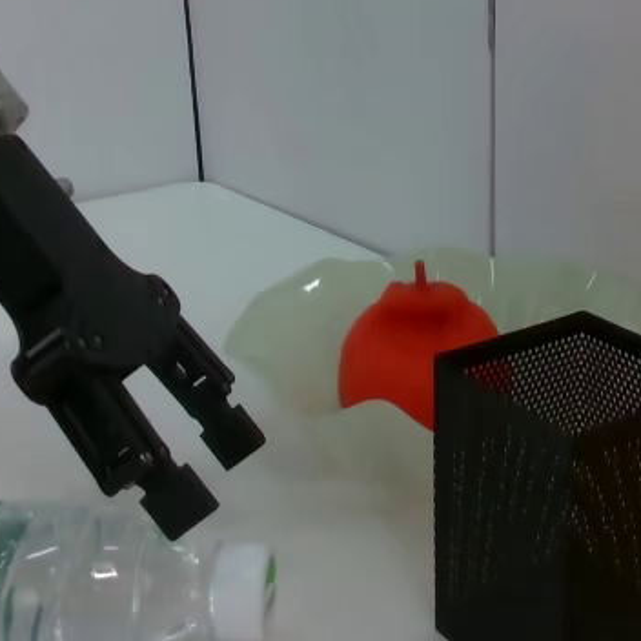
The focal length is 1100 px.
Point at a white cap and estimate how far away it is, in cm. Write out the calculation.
Pixel: (241, 585)
Edge pixels: (210, 592), (275, 592)
Size in the image = 275 − 210 = 65 px
Actual size ≈ 2.2 cm
Depth = focal length × actual size / size in the image = 1100 × 2.2 / 65 = 37.2 cm
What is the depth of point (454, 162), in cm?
73.4
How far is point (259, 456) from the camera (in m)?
0.540
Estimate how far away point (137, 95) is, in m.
0.993
